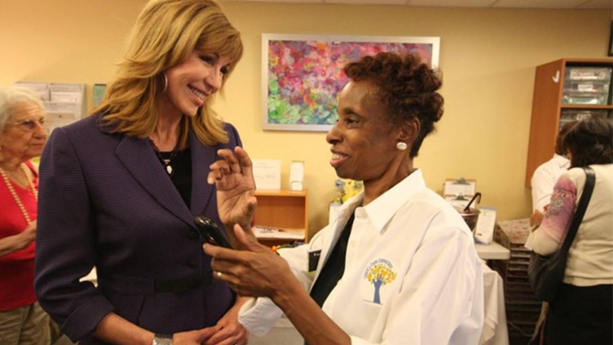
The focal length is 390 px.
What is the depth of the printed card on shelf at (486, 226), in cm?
299.2
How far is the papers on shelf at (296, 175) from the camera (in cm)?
330.9
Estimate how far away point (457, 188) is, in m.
3.43
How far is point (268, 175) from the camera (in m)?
3.35
